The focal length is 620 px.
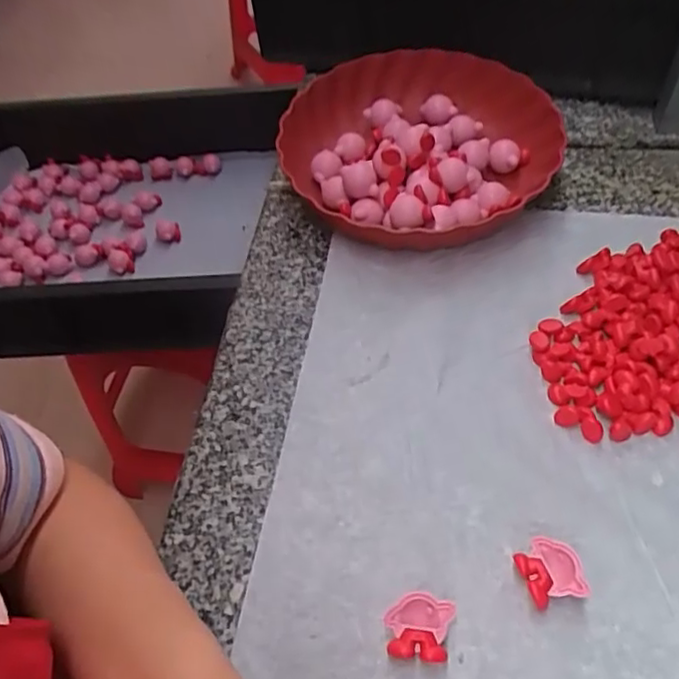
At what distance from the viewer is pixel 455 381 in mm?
441

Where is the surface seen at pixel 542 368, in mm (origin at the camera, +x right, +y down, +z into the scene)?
(143, 20, 441)

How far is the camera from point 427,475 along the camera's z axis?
0.40 meters

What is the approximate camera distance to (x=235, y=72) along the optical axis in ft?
6.87

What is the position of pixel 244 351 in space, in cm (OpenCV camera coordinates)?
(-7.3, 0.9, 47.7)

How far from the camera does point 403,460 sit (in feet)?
1.33

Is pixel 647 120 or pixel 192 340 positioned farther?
pixel 192 340

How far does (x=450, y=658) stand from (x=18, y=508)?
0.24m

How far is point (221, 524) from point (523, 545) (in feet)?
0.61

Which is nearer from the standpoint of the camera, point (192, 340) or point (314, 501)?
point (314, 501)

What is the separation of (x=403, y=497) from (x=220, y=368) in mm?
170

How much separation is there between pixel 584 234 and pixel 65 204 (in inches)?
29.61

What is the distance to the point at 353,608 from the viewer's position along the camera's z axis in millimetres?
357

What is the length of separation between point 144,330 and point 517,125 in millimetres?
468

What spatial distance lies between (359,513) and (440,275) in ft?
0.70

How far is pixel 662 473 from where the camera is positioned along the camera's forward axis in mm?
395

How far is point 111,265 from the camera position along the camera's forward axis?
0.88 m

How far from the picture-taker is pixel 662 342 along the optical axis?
0.41m

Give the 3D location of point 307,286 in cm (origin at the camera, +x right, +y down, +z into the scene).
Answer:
(-2.6, -4.4, 51.5)

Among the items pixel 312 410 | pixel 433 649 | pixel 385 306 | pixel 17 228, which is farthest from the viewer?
pixel 17 228

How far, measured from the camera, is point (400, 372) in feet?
1.48

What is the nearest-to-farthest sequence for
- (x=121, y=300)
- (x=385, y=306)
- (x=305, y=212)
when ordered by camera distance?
1. (x=385, y=306)
2. (x=305, y=212)
3. (x=121, y=300)

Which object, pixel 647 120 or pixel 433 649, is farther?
pixel 647 120
